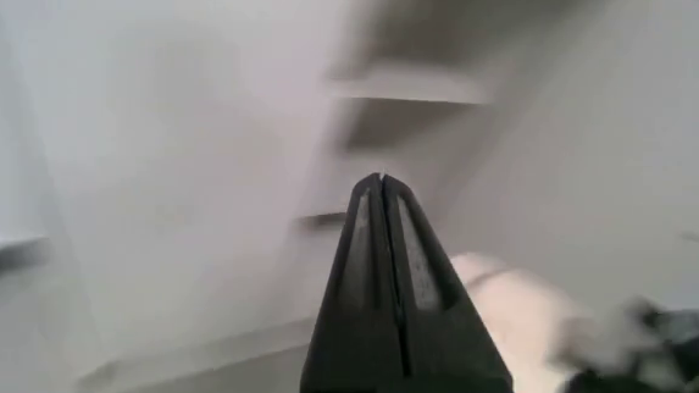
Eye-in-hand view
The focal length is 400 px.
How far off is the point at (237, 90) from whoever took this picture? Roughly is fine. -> around 265 mm
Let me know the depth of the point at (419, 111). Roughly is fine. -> around 376 mm
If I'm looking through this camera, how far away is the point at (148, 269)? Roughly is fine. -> around 325 mm
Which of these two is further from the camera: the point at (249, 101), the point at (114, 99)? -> the point at (249, 101)
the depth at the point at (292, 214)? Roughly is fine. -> around 376 mm
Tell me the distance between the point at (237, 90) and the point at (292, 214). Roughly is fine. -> around 142 mm
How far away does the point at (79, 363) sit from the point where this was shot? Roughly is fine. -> around 356 mm
